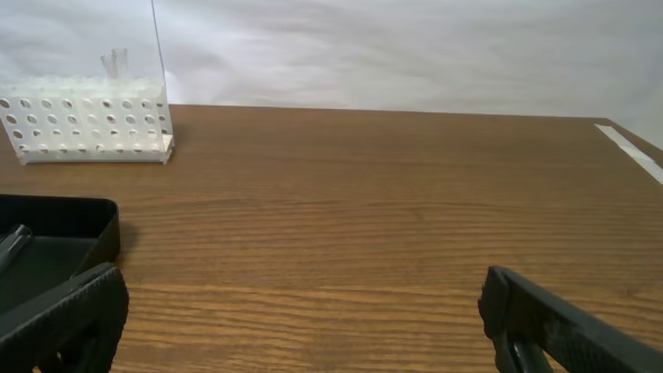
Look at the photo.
Which side of the fingers is the rack seen at (85, 120) on, and how far over?
A. 262 millimeters left
B. 262 millimeters right
Answer: A.
Relative to my fingertips, how far to the side is the tray seen at (70, 221)?
A. 216 millimeters left
B. 216 millimeters right
Answer: A.
How much farther forward along the approach axis is the tray seen at (70, 221) than the fingertips?
A. 196 millimeters
B. 33 millimeters
C. 60 millimeters
D. 108 millimeters
Answer: A.
In gripper-forward terms, how far away is the rack seen at (85, 120) from the tips?
A. 157 millimeters
B. 701 millimeters
C. 332 millimeters
Answer: C.
